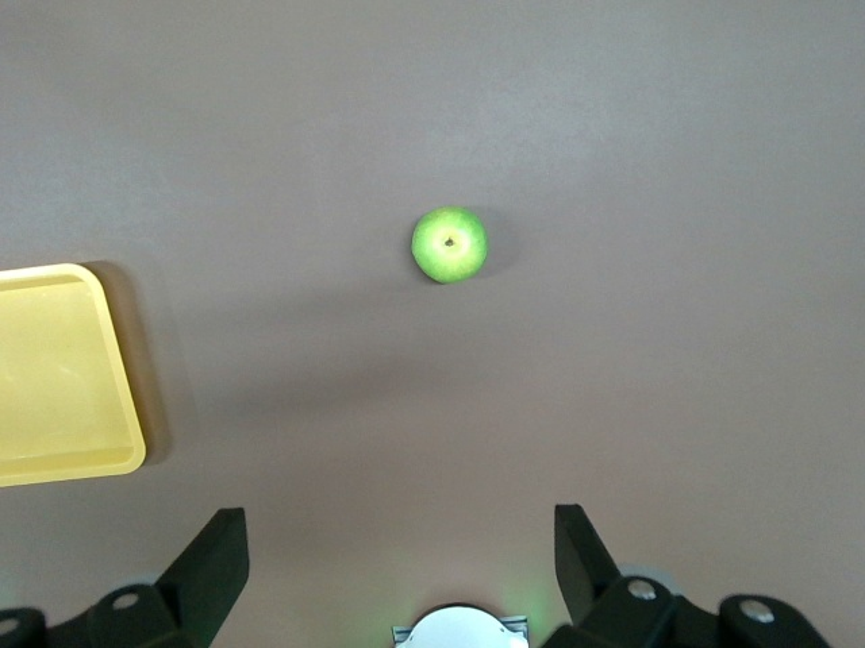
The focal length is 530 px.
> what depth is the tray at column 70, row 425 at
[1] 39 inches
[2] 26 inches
2
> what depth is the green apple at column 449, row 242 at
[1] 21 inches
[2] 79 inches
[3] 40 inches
1
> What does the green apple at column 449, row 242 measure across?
3 inches.
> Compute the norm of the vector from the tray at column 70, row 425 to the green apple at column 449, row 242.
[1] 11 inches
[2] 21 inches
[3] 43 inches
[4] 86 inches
2
